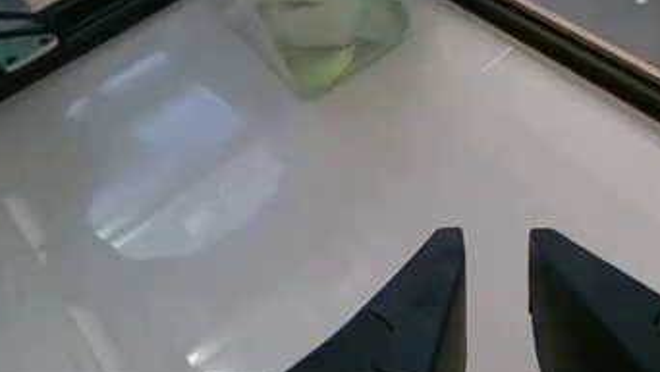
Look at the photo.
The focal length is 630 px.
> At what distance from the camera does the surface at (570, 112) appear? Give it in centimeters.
I'd estimate 45.0 cm.
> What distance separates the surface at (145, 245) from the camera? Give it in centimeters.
Depth: 47.9 cm.
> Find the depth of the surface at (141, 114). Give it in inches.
22.3 in.
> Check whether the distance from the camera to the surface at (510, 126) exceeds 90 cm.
no
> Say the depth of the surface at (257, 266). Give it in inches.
It's about 17.4 in away.
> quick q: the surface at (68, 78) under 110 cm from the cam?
yes
